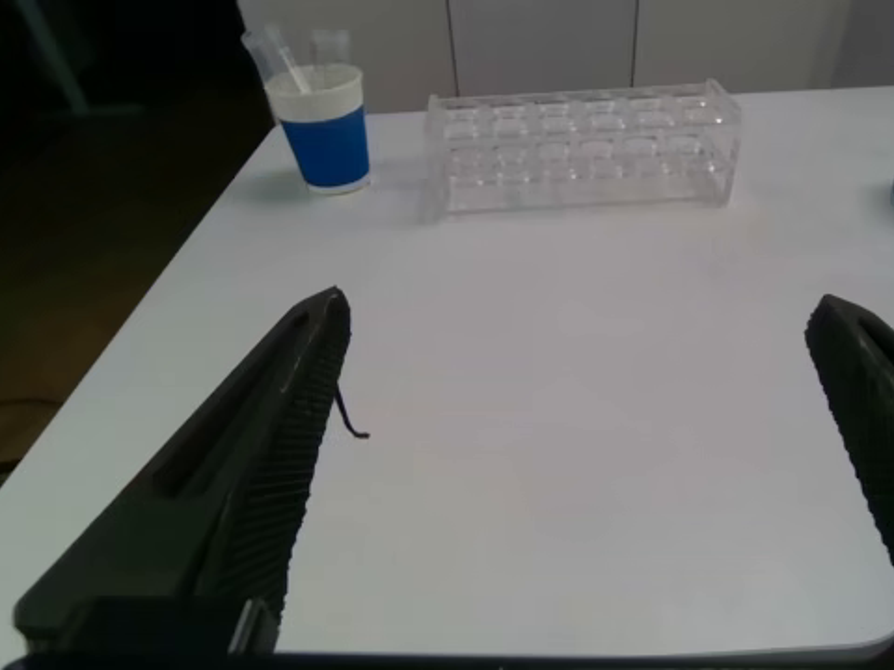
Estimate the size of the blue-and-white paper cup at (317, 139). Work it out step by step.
Physical size ≈ 10.4 cm
Edges: (312, 67), (321, 192)
Size in pixels = √((321 - 312)² + (192 - 67)²) = 125 px
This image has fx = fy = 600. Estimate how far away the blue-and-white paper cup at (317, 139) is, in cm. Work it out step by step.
Distance from the camera = focal length · physical size / size in pixels = 600 · 10.4 / 125 = 49.9 cm
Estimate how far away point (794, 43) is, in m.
1.103
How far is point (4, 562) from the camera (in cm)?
27.0
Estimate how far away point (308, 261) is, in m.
0.444
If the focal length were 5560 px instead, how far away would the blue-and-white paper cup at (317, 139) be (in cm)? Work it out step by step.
Distance from the camera = focal length · physical size / size in pixels = 5560 · 10.4 / 125 = 462.6 cm
